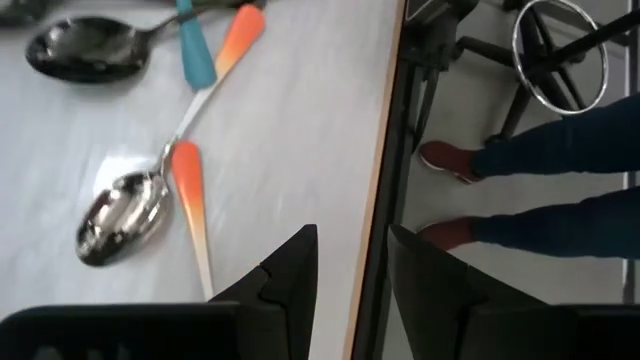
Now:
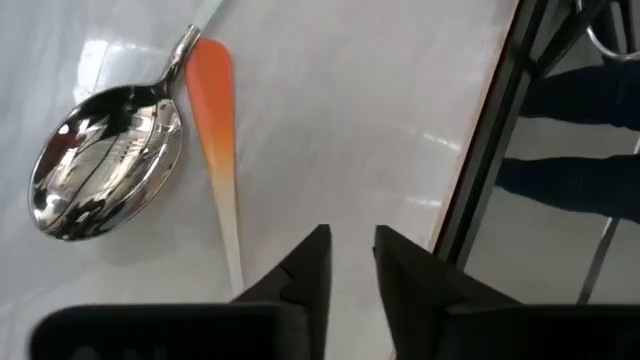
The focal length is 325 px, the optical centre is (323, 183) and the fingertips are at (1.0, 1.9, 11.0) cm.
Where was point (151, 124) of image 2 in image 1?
[150, 192]
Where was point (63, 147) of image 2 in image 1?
[101, 204]
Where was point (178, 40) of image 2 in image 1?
[166, 143]
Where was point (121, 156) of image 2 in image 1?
[133, 210]
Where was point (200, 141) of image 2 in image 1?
[181, 202]
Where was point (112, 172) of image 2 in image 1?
[128, 218]
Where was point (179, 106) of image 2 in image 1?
[167, 182]
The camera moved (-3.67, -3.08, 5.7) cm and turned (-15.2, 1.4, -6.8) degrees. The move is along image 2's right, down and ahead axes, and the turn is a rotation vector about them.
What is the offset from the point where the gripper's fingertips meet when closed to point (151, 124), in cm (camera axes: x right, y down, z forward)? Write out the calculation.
Same point in image 1: (150, 192)
Lens distortion: small
Corrected for the turn = (150, 192) rotated by (15.2, -1.4, 6.8) degrees = (138, 81)
Shift in y = 81 - 124 = -43 px
Pixels from centre = 81 - 183 = -102 px
Depth = (focal length × move down - pixels from centre × move ahead) / shift = (325 × (-3.08) - (-102) × 5.7) / (-43) = (-1001 - (-581.4)) / (-43) = -419.6 / (-43) = 9.8 cm
Right of the camera = (x - centre x) × depth / focal length = (151 - 323) × 9.8 / 325 = -5.2 cm
Down from the camera = (y - centre y) × depth / focal length = (124 - 183) × 9.8 / 325 = -1.8 cm
From the fingertips = (right, down, depth) - fingertips = (-5.2, -1.8, 9.8) - (1.0, 1.9, 11.0) = (-6.2, -3.7, -1.2) cm
Would closing now pinch that exact spot? no
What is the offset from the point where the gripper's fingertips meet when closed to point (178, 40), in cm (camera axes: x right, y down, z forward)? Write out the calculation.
Same point in image 1: (166, 143)
Lens distortion: small
Corrected for the turn = (166, 143) rotated by (15.2, -1.4, 6.8) degrees = (155, 28)
Shift in x = 155 - 178 = -23 px
Pixels from centre = 155 - 323 = -168 px
Depth = (focal length × move right - pixels from centre × move ahead) / shift = (325 × (-3.67) - (-168) × 5.7) / (-23) = (-1192.75 - (-957.6)) / (-23) = -235.15 / (-23) = 10.2 cm
Right of the camera = (x - centre x) × depth / focal length = (178 - 323) × 10.2 / 325 = -4.6 cm
Down from the camera = (y - centre y) × depth / focal length = (40 - 183) × 10.2 / 325 = -4.5 cm
From the fingertips = (right, down, depth) - fingertips = (-4.6, -4.5, 10.2) - (1.0, 1.9, 11.0) = (-5.6, -6.4, -0.8) cm
Would closing now pinch that exact spot? no
